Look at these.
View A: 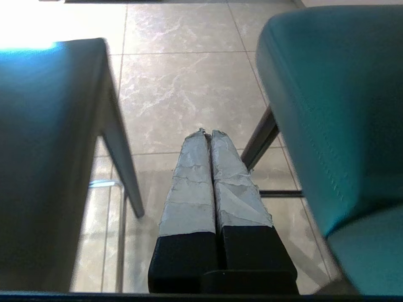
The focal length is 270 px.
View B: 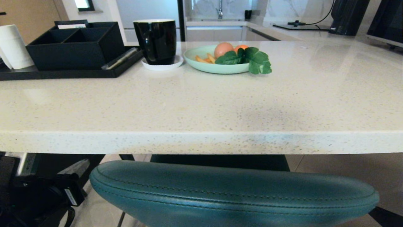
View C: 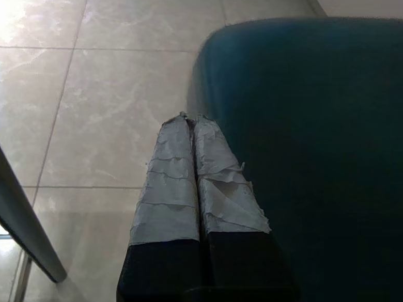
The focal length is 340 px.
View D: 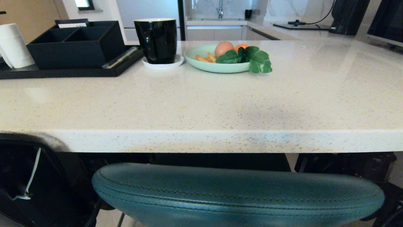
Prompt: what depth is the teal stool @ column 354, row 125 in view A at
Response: The teal stool @ column 354, row 125 in view A has a depth from the camera of 24.1cm.

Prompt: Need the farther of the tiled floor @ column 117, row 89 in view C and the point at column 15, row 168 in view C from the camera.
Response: Looking at the tiled floor @ column 117, row 89 in view C and the point at column 15, row 168 in view C, the one further back is the tiled floor @ column 117, row 89 in view C.

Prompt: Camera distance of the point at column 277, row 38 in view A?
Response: The point at column 277, row 38 in view A is at a depth of 32.6cm.

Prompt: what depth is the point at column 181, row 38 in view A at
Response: The point at column 181, row 38 in view A has a depth from the camera of 142.7cm.

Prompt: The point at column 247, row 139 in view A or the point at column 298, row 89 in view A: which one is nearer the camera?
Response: Between the point at column 247, row 139 in view A and the point at column 298, row 89 in view A, the lens is nearest to the point at column 298, row 89 in view A.

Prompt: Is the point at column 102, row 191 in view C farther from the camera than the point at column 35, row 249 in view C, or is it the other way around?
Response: Of the point at column 102, row 191 in view C and the point at column 35, row 249 in view C, the more remote from the camera is the point at column 102, row 191 in view C.

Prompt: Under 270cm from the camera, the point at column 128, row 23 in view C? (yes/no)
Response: yes

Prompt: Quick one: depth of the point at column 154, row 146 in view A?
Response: The point at column 154, row 146 in view A lies at roughly 99.1cm from the camera.

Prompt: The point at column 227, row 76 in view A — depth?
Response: The point at column 227, row 76 in view A sits 127.3cm from the camera.

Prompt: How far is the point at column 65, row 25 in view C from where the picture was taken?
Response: The depth of the point at column 65, row 25 in view C is 128.3cm.

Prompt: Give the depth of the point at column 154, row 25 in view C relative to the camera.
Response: From the lens, the point at column 154, row 25 in view C is about 135.6cm away.

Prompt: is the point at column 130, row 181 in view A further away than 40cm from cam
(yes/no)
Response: yes

